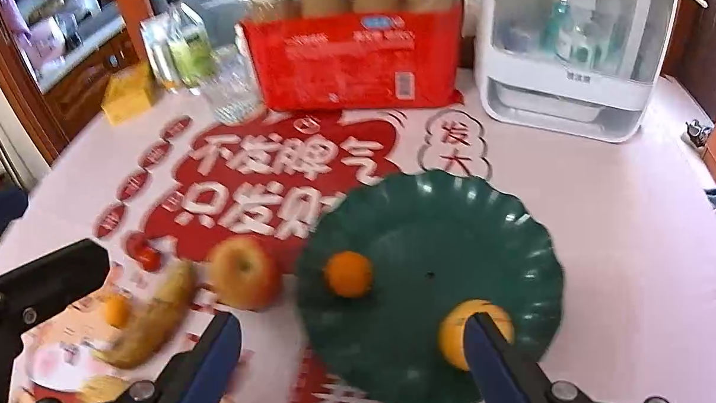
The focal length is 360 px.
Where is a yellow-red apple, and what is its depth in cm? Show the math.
Location: (245, 272)
Edges: (204, 262), (283, 284)
Apparent span = √((283 - 204)² + (284 - 262)²) = 82 px
Real span ≈ 7.3 cm
Depth = focal length · real span / apparent span = 360 · 7.3 / 82 = 32.0 cm
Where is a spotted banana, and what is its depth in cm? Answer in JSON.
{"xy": [150, 322], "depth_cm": 29.1}
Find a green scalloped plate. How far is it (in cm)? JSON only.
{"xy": [440, 215], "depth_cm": 36.0}
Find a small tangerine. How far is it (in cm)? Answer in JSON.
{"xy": [117, 310], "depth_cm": 31.0}
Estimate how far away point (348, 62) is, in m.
0.443
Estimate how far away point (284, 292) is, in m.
0.336
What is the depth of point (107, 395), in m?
0.222
